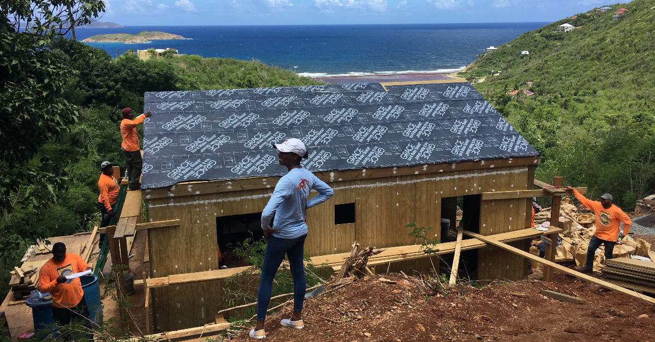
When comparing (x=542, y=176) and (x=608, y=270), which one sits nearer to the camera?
(x=608, y=270)

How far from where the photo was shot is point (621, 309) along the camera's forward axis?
7.71 meters

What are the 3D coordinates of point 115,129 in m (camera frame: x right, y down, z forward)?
(-9.94, -1.98, 23.39)

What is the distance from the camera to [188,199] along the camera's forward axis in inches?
337

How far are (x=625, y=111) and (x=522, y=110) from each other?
804 cm

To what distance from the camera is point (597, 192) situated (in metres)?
19.6

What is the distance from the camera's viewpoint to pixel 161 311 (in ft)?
28.7

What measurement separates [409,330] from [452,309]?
0.95m

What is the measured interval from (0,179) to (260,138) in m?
4.31

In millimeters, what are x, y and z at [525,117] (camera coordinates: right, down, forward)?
(14870, -4020, 37406)

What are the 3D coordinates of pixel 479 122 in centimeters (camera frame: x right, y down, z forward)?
(333, -106, 1091)

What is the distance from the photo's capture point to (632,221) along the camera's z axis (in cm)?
1656

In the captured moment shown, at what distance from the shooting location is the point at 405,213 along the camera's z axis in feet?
32.5

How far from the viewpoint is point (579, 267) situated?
12.5 m

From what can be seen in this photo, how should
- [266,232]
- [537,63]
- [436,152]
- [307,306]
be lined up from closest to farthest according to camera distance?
[266,232] → [307,306] → [436,152] → [537,63]

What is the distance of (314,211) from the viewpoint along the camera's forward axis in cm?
932

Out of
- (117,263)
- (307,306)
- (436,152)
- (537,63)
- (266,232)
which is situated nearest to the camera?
(266,232)

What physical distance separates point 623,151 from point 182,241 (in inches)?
740

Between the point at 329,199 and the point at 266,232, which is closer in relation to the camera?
the point at 266,232

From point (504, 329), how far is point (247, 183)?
15.3ft

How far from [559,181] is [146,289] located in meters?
8.67

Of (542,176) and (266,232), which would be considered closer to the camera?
(266,232)

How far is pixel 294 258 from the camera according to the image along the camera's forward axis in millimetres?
5914
